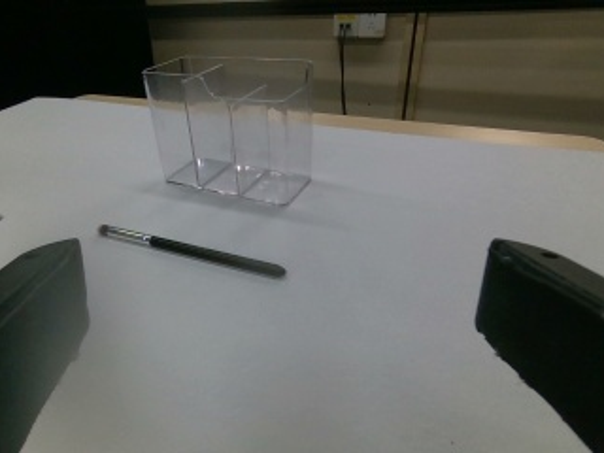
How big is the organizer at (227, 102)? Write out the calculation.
Actual size: about 13.1 cm
Edges: (156, 129), (311, 132)
Size in pixels = sqrt((311 - 156)^2 + (132 - 129)^2) = 155 px
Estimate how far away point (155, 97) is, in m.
0.34
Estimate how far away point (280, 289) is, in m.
0.25
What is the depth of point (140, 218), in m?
0.33
